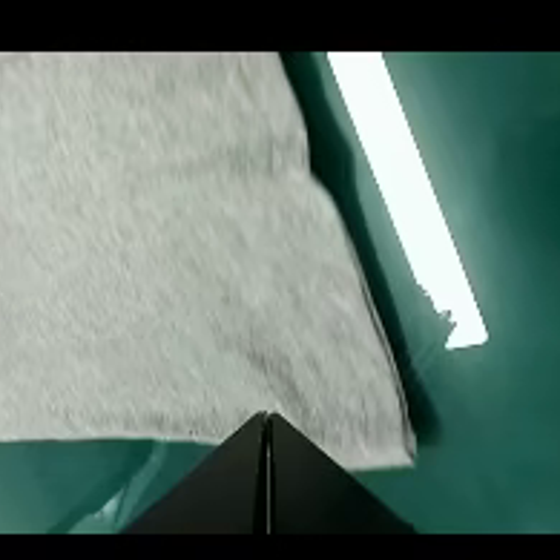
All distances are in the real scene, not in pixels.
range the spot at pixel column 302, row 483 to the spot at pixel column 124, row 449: 26 cm
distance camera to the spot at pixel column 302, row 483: 12 cm
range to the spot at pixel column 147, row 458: 35 cm
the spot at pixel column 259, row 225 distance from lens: 26 cm
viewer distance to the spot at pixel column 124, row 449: 36 cm
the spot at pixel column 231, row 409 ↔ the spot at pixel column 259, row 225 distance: 9 cm
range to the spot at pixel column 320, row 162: 25 cm
